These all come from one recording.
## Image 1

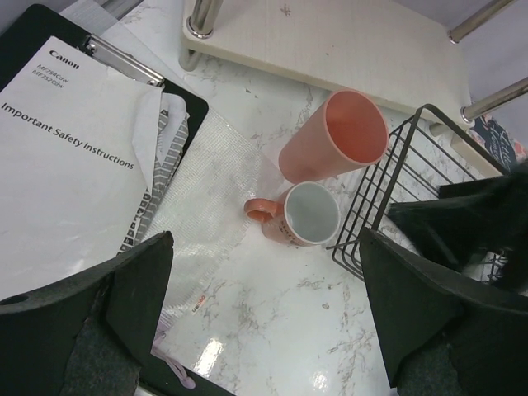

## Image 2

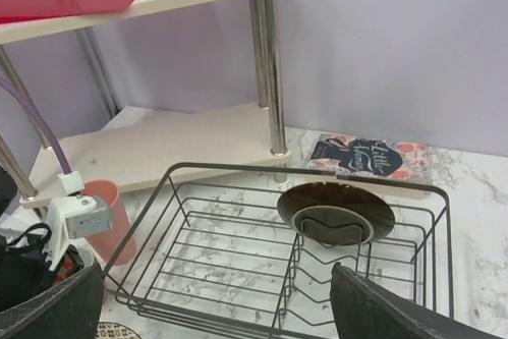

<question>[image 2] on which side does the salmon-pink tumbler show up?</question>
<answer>Left</answer>
